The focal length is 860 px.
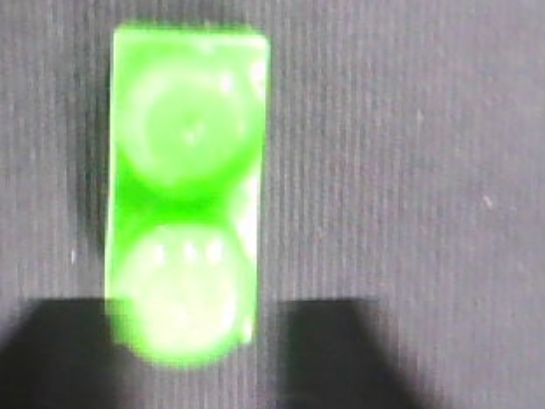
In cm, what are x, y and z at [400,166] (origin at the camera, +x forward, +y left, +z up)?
(21.0, -3.0, 0.9)

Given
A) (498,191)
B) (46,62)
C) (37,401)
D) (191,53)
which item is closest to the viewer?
(37,401)

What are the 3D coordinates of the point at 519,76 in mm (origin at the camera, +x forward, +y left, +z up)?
(206, -57, 30)

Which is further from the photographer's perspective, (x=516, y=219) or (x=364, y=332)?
(x=516, y=219)

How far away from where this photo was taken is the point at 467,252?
217 millimetres

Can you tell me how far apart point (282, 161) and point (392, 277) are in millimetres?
40

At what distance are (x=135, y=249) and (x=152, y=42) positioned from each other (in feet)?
0.126

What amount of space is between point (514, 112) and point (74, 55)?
0.340 ft

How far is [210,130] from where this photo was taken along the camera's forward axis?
152mm

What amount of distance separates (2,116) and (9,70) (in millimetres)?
11

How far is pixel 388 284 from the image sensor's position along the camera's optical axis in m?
0.218

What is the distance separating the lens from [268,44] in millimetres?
198

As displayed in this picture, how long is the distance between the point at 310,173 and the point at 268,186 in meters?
0.010

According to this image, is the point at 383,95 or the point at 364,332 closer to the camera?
the point at 364,332

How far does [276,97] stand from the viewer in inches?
7.94

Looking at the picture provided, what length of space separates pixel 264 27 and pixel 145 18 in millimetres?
28

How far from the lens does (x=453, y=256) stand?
21.7cm

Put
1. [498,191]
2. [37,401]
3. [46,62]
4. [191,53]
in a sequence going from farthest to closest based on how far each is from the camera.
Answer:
[498,191]
[46,62]
[191,53]
[37,401]

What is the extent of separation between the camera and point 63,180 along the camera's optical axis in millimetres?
202

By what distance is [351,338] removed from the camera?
98 millimetres

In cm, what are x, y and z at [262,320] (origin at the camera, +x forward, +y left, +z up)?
(21.6, 0.3, -2.8)

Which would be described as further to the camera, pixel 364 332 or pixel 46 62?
pixel 46 62

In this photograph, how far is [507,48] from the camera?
20.4 cm
